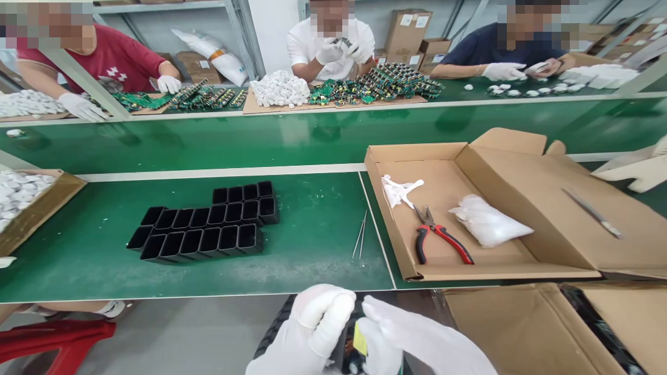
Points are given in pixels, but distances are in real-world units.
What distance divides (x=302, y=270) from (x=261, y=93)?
2.884ft

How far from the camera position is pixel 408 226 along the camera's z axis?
431mm

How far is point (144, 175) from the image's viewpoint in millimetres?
515

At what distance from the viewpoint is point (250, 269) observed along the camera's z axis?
344 millimetres

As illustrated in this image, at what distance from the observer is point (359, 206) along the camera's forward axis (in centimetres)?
45.7

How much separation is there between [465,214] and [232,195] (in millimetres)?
471

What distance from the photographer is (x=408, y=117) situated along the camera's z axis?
118.1 centimetres

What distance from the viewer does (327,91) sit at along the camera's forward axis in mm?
834

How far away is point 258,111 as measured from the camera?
0.766 meters

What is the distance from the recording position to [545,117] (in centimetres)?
129.2

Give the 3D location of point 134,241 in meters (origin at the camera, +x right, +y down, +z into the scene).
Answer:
(-0.358, 0.128, 0.317)

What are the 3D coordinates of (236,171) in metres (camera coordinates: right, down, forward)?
(-0.280, -0.060, 0.544)

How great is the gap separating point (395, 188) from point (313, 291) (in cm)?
35.3

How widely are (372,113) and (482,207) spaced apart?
2.449ft

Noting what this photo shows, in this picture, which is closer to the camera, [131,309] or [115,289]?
[115,289]

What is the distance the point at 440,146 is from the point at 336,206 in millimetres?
356

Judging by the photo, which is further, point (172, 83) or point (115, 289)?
point (172, 83)

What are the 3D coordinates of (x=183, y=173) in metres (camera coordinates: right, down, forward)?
(-0.421, -0.051, 0.513)

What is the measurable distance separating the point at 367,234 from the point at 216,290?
0.996 ft

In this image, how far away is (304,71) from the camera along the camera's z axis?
35.41 inches
